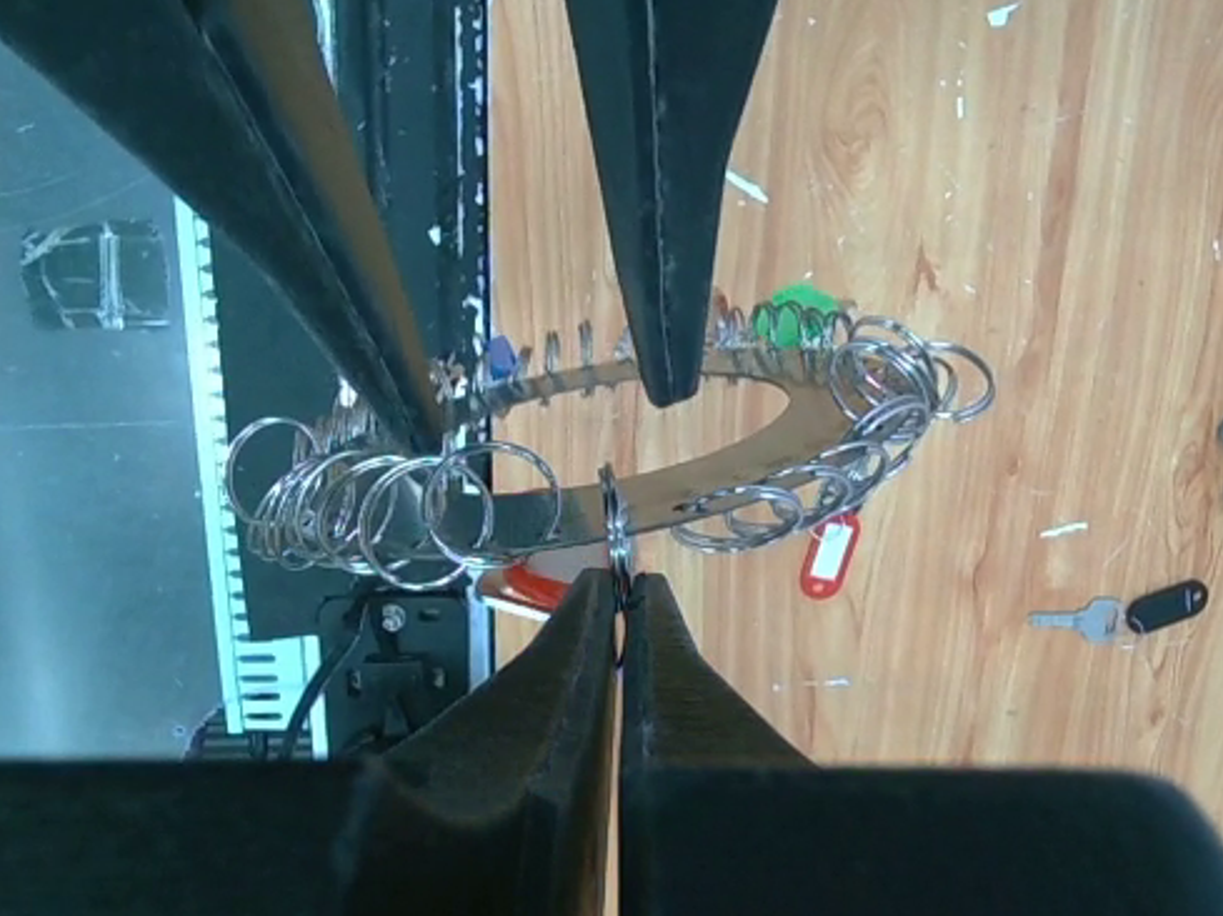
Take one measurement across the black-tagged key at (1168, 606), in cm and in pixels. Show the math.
True size ≈ 4.7 cm
Opposite edges: (1126, 622), (1206, 592)
Size in pixels = sqrt((1206 - 1126)^2 + (622 - 592)^2) = 85 px
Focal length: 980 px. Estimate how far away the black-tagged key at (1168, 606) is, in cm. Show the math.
Depth = focal length * true size / size in pixels = 980 * 4.7 / 85 = 54.2 cm
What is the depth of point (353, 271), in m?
0.099
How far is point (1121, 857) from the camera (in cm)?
3.2
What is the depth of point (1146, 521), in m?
0.512
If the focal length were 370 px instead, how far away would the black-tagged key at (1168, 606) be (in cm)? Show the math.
Depth = focal length * true size / size in pixels = 370 * 4.7 / 85 = 20.5 cm
